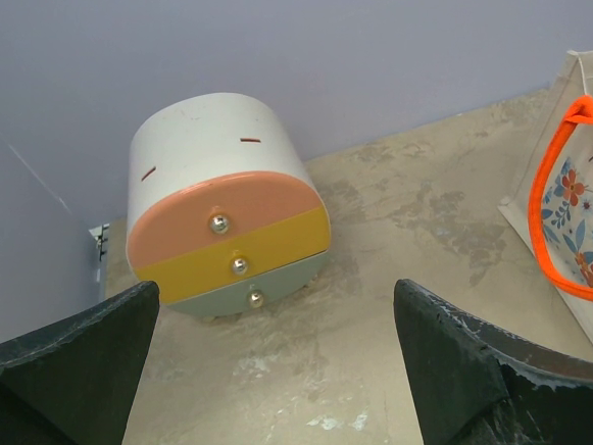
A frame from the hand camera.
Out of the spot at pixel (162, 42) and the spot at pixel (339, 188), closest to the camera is the spot at pixel (162, 42).
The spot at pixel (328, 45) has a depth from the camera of 606 mm.
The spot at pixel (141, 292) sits 132 mm from the camera.
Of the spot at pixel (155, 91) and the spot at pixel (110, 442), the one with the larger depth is the spot at pixel (155, 91).
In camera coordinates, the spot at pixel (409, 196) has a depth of 654 mm.
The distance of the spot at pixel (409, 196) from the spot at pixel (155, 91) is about 430 mm.
